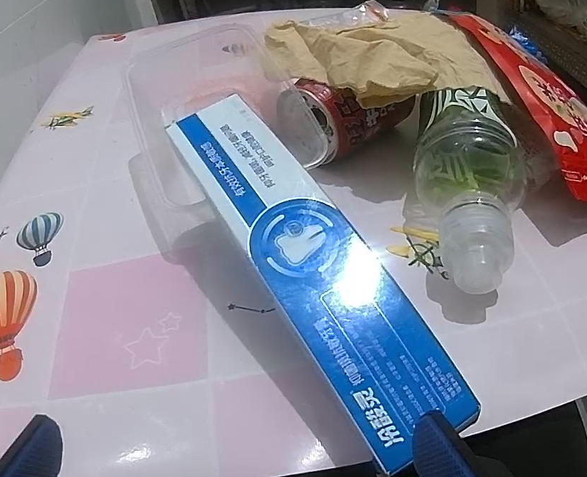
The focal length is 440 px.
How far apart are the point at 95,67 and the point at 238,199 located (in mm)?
496

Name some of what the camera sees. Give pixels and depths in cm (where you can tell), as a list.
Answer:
- red can (335, 119): 30.7 cm
- clear plastic tray (181, 80)
- clear plastic bottle (468, 179)
- red snack bag (551, 114): 27.9 cm
- pink table (122, 344): 23.4 cm
- long blue box (309, 264): 21.6 cm

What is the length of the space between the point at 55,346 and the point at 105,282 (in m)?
0.055

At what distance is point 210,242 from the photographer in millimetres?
286

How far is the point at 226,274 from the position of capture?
0.871 ft

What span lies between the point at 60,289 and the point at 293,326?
0.567 feet

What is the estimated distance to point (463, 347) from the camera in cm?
21.6

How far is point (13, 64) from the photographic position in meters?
0.436

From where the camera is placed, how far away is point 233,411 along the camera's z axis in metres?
0.201

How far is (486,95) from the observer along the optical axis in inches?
10.83

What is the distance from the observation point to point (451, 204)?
0.254 meters

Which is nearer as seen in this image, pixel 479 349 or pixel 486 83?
pixel 479 349

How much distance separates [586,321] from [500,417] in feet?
0.296

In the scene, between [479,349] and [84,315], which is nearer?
[479,349]

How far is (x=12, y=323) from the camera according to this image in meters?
0.253

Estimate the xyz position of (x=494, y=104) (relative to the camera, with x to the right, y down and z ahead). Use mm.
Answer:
(138, -95, 271)

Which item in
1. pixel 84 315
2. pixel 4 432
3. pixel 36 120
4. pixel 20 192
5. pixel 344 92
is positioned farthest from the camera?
pixel 36 120

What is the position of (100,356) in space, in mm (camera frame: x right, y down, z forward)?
(-110, 66, 229)
